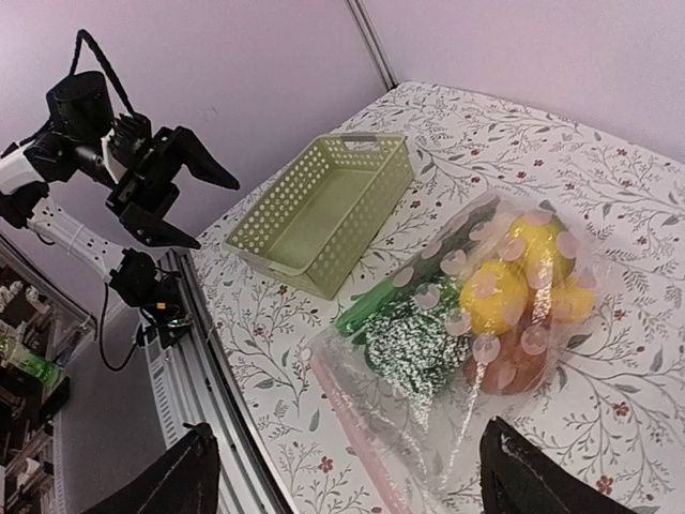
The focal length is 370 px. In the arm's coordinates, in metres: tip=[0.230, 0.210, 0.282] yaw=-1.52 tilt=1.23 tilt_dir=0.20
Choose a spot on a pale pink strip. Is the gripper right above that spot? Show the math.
Pale pink strip: at (352, 427)
Spot straight below the gripper: (470, 494)
Error right in the image ≈ -0.118 m
Error up in the image ≈ 0.093 m
Image right, in the arm's axes = (cos(yaw), sin(yaw)) = (cos(-1.52), sin(-1.52)) = (0.051, -0.999)
Image up, in the arm's axes = (-sin(yaw), cos(yaw)) = (0.999, 0.051)
Move = error right × image right + error up × image up = -0.118 × (0.051, -0.999) + 0.093 × (0.999, 0.051) = (0.087, 0.123) m
New position = tip + move = (0.230, 0.210) + (0.087, 0.123) = (0.317, 0.333) m
Length of the move = √(0.087² + 0.123²) = 0.151 m
Lined up (within 0.02 m)? 0.151 ≥ 0.02, so no
